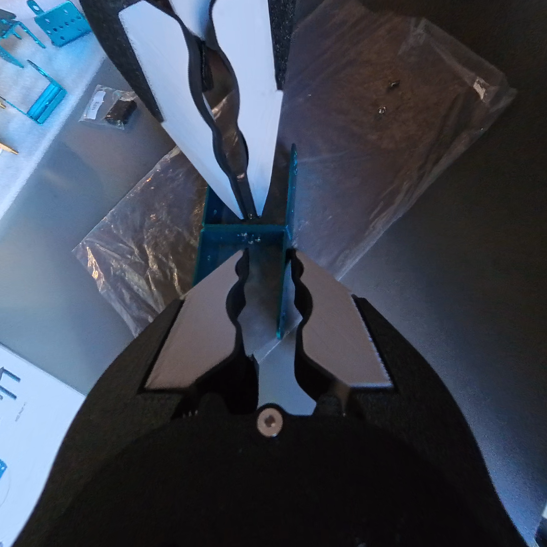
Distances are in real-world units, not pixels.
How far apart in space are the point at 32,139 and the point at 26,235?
100 mm

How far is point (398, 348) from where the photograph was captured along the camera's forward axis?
7.4cm

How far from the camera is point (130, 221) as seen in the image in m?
0.189

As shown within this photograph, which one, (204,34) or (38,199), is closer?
(204,34)

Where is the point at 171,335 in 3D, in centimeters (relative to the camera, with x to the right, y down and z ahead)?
(-3.4, 2.1, 7.8)

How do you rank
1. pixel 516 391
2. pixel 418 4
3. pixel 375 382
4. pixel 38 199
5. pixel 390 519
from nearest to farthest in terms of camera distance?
pixel 390 519
pixel 375 382
pixel 516 391
pixel 418 4
pixel 38 199

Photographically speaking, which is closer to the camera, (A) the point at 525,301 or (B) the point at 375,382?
(B) the point at 375,382

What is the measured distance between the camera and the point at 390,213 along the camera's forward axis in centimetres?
15.1

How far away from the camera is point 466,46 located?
0.164 meters

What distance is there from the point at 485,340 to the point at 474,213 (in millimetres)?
76

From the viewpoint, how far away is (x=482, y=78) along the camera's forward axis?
157 millimetres

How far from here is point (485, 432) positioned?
11.9cm

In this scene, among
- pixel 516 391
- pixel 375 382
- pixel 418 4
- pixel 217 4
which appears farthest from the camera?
pixel 418 4

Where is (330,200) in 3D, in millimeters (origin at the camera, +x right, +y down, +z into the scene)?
(40, -51, 161)

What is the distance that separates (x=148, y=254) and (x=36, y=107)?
0.700ft

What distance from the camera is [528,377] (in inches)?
4.75

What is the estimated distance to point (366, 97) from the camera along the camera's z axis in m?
0.171

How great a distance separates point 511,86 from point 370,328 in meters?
0.204

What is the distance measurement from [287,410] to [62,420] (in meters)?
0.162

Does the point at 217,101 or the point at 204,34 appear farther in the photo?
the point at 217,101

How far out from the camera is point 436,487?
0.043 m

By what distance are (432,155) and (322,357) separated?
0.531 feet

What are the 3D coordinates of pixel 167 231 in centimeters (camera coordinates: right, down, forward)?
(-8.3, -3.3, 18.1)
